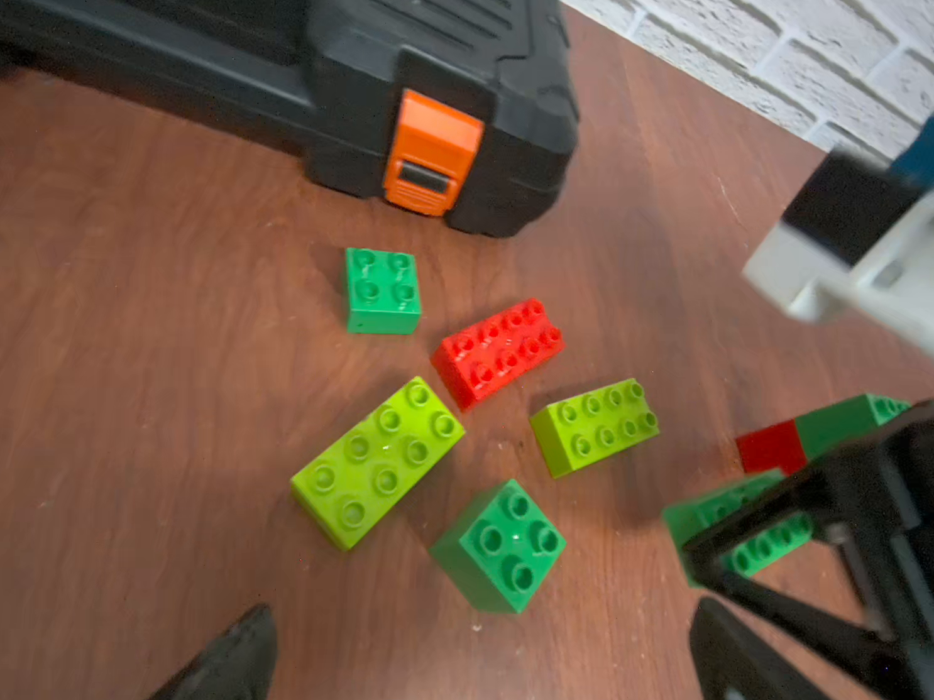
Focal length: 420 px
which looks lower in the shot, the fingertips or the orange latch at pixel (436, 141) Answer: the fingertips
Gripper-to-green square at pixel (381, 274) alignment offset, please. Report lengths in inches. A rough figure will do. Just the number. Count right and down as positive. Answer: -2, -1
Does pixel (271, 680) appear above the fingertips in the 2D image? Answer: no
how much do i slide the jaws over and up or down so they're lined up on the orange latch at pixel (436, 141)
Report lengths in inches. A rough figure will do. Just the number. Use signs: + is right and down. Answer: -1, -4
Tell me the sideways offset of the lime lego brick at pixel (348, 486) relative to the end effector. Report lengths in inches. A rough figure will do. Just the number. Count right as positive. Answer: -2
